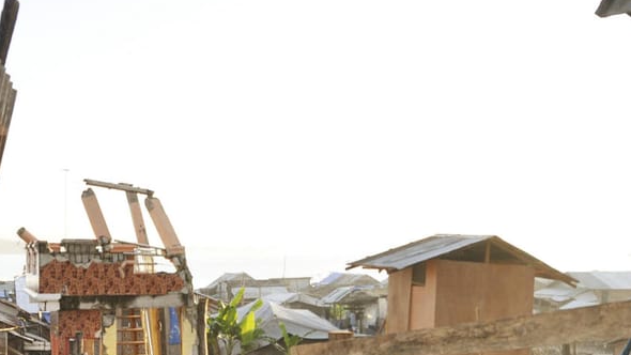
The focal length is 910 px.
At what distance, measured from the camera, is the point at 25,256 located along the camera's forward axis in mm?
18347

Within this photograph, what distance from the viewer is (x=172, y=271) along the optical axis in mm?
16997

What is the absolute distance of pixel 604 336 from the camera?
2.69 metres

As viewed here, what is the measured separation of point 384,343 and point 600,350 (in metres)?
25.5

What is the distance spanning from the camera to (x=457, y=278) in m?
15.3

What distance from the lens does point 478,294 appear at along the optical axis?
1540 cm

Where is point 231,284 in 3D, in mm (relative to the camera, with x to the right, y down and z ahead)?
(-3984, 5218, 44214)

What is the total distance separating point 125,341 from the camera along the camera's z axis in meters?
19.6

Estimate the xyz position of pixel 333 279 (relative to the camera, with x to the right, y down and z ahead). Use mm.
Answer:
(829, 4662, 41258)

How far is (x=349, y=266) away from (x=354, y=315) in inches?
814

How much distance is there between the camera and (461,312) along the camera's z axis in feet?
49.9

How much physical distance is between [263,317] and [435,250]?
15.8 m

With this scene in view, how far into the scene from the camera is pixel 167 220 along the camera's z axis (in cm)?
2031

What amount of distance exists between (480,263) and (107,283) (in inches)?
257

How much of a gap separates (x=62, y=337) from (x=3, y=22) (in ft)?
41.9

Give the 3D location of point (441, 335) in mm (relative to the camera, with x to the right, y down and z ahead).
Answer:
(468, 588, 3327)

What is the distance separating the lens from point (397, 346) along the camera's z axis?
3.58m
